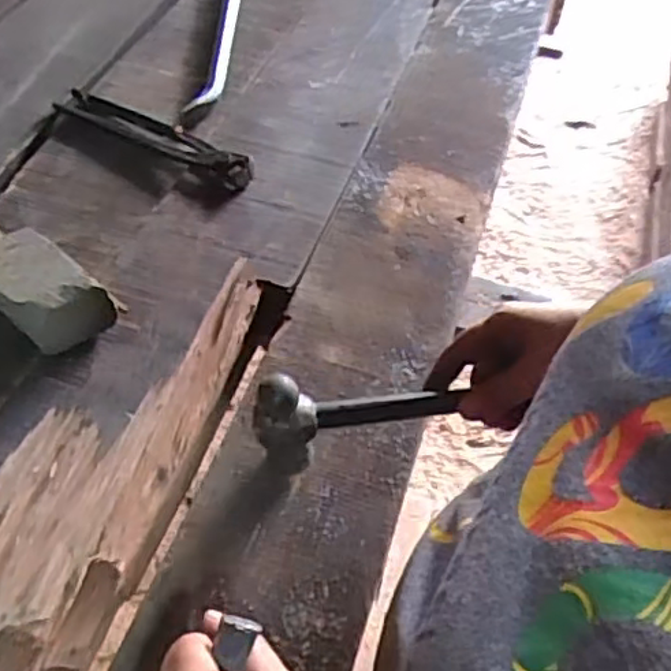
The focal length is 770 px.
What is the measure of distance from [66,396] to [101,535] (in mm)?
101

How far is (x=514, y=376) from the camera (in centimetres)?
46.7

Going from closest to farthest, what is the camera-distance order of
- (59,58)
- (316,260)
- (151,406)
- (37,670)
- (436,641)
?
(436,641) < (37,670) < (151,406) < (316,260) < (59,58)

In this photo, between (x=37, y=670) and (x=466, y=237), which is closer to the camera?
(x=37, y=670)

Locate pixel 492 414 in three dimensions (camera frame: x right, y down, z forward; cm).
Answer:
(9.7, 4.9, 47.4)

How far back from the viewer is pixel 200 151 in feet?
2.36

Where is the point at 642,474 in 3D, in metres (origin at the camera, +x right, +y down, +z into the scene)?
(0.092, 0.042, 0.229)

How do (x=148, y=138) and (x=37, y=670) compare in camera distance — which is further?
(x=148, y=138)

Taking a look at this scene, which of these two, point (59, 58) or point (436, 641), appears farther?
point (59, 58)

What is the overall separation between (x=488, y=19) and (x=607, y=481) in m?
0.84

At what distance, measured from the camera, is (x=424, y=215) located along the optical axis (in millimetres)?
700

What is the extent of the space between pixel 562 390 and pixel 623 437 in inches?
1.81

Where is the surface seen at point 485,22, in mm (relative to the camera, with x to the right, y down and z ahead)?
(186, -388, 939)

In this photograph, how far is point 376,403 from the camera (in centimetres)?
49.1

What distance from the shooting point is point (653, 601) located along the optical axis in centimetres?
19.4

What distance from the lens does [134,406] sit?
1.837 ft

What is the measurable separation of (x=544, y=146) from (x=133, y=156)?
161.3cm

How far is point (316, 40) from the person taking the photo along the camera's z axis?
87.3 cm

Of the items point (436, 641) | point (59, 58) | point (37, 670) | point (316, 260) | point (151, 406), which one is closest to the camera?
point (436, 641)

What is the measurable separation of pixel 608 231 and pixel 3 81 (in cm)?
152.1

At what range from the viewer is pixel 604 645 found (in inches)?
7.67

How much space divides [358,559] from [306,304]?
216 millimetres

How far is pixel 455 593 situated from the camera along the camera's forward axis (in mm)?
248
